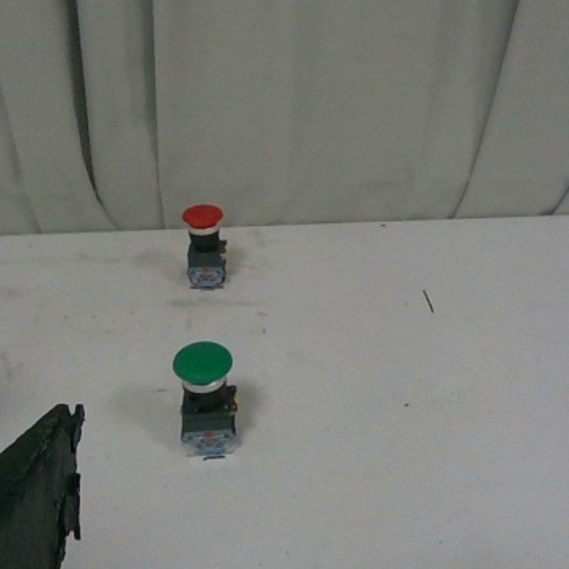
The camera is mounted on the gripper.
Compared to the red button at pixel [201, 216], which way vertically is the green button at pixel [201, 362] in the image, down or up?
Down

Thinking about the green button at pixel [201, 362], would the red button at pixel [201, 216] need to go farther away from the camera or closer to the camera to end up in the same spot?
Closer

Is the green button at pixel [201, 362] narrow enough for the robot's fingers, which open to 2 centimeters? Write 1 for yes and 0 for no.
0

